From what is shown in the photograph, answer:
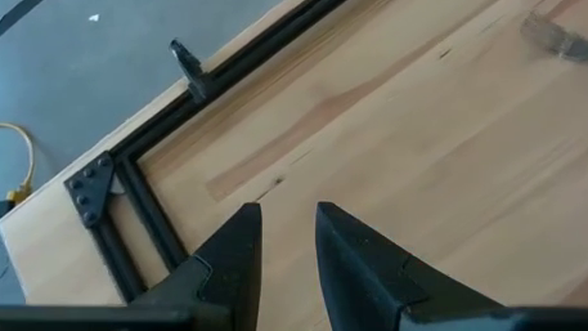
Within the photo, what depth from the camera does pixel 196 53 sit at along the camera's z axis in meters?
1.435

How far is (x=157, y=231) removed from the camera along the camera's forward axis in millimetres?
411

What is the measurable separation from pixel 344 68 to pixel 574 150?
21.0 cm

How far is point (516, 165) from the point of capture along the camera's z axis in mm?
378

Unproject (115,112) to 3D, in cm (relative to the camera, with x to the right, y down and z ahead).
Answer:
(-65.2, -19.2, 145.4)

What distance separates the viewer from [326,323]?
383 millimetres

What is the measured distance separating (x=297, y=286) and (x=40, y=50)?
167.2cm

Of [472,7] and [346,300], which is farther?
[472,7]

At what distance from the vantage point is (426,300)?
63 mm

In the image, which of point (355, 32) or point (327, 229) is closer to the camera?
point (327, 229)

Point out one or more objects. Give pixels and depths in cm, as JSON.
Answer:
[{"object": "bare plank table", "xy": [421, 160], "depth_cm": 39.3}]

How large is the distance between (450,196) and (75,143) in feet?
4.719

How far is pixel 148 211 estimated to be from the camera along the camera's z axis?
0.416 meters

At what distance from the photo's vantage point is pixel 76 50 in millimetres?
1541

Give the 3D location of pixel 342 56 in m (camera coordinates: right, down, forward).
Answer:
(0.048, -0.111, 0.425)

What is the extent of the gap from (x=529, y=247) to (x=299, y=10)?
0.994 ft

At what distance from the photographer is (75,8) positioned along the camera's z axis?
5.190 ft

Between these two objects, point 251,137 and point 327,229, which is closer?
point 327,229
